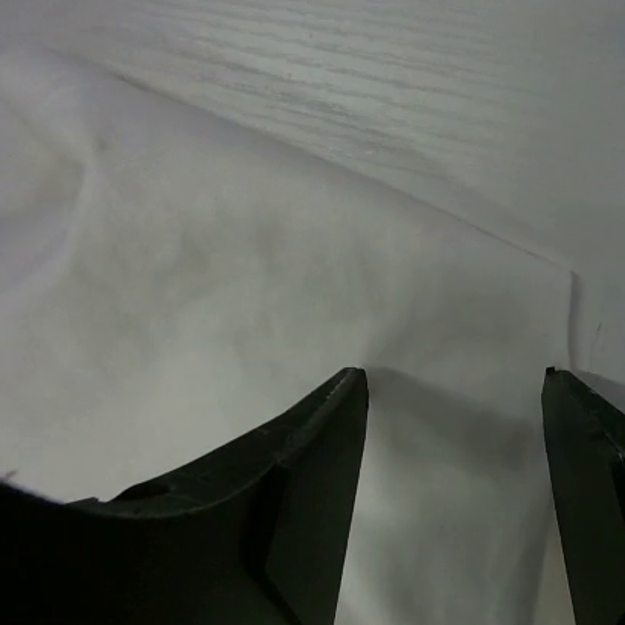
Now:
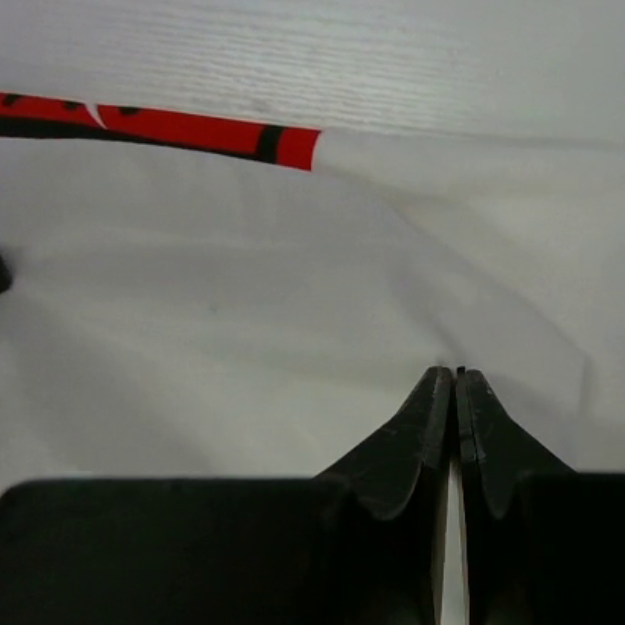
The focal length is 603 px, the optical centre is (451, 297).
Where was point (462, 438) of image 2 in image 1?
on the gripper
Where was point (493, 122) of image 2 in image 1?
hidden
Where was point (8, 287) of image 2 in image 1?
out of view
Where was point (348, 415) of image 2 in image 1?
out of view
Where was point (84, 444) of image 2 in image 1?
out of view
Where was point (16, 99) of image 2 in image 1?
out of view
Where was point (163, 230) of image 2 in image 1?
hidden
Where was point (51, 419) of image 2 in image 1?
out of view
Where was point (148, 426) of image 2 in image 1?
out of view
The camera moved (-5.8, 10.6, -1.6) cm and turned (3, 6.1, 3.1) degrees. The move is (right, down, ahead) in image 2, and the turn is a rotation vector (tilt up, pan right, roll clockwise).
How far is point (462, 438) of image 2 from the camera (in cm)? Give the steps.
Match in image 1: it moves with the camera, so can't triangulate
Depth by eye ≈ 9.9 cm
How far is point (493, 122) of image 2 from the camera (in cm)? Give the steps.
Match in image 1: hidden, so can't triangulate
Depth by eye ≈ 18.3 cm
